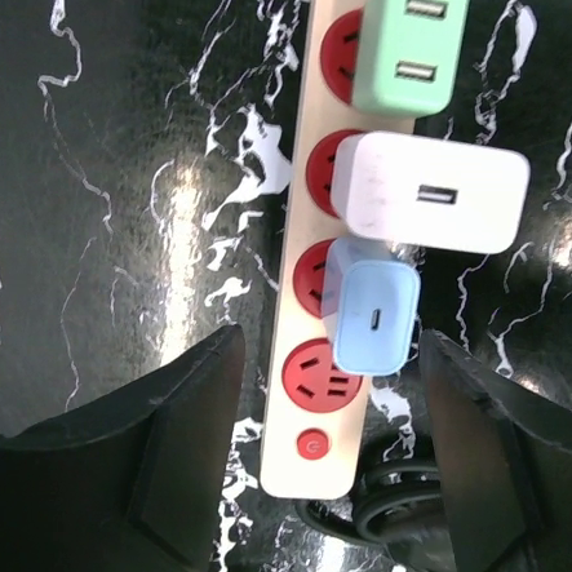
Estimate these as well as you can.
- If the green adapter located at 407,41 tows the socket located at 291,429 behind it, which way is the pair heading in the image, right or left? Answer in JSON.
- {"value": "right"}
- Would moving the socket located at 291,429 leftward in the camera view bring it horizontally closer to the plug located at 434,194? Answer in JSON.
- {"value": "no"}
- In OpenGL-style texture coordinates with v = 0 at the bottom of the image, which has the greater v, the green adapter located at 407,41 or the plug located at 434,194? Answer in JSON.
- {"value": "the green adapter"}
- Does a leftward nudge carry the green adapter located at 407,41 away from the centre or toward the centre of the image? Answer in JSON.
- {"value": "toward the centre"}
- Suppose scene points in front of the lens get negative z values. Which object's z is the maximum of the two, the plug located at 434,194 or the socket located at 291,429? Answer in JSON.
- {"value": "the plug"}
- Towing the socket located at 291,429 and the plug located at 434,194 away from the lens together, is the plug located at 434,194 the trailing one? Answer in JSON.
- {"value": "yes"}
